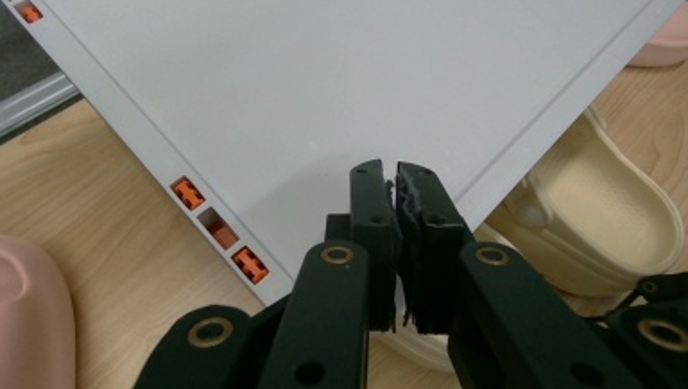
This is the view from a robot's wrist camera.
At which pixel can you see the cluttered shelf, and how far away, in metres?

I can't see the cluttered shelf here.

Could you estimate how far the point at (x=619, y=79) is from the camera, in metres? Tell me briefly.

I'd estimate 0.366 meters.

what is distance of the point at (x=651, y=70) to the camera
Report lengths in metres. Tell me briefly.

I'd say 0.374 meters.

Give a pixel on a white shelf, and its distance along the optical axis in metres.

(x=330, y=74), 0.127 meters

